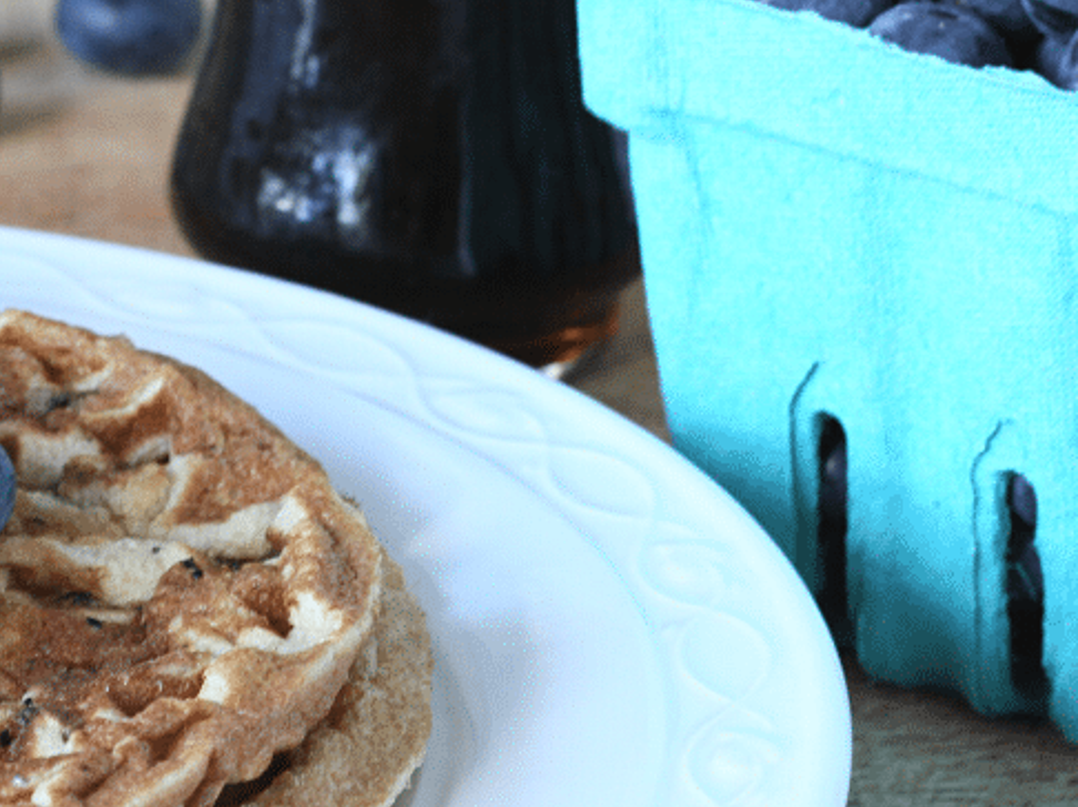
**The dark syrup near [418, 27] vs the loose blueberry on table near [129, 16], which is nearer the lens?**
It looks like the dark syrup is nearer.

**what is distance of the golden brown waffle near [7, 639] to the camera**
Its depth is about 28.6cm.

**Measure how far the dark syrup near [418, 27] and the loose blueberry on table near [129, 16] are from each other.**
Around 9.7cm, point to point.

